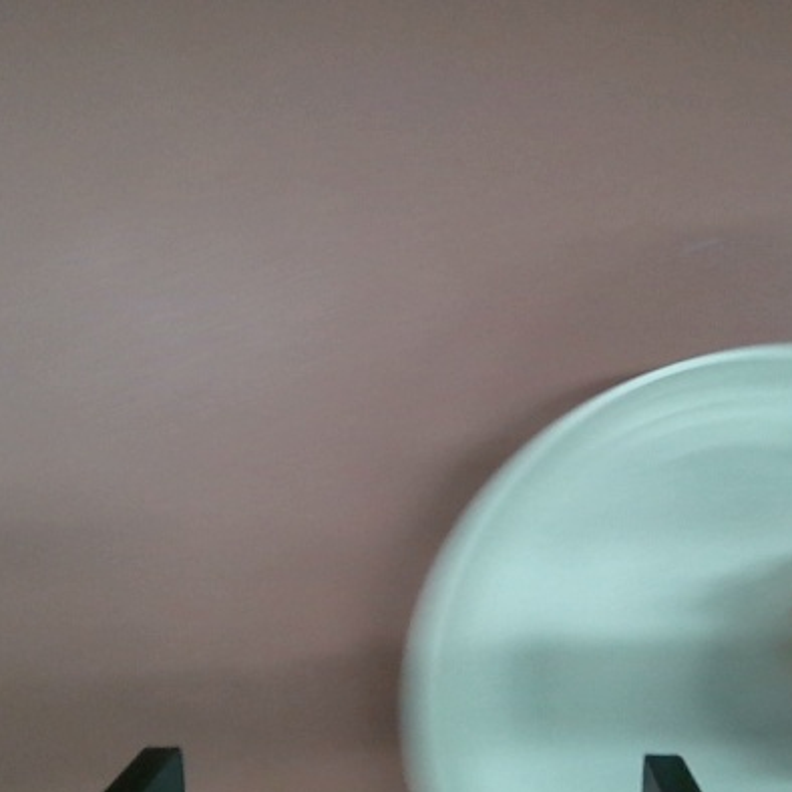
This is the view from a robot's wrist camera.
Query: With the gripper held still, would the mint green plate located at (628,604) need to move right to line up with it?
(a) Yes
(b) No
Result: b
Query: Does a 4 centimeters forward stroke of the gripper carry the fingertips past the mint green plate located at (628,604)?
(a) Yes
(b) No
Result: b
